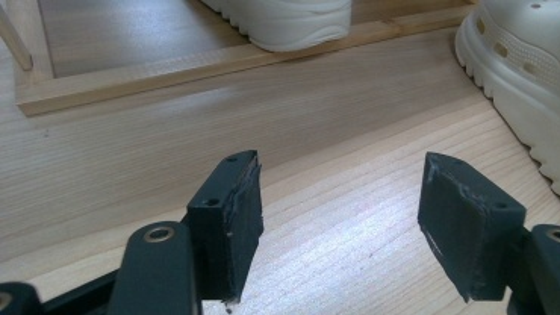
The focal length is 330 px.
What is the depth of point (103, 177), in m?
0.18
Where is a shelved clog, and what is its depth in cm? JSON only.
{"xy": [288, 18], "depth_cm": 23.1}
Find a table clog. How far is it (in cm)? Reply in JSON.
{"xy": [559, 97], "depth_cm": 21.7}
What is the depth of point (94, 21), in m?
0.27
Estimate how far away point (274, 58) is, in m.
0.26
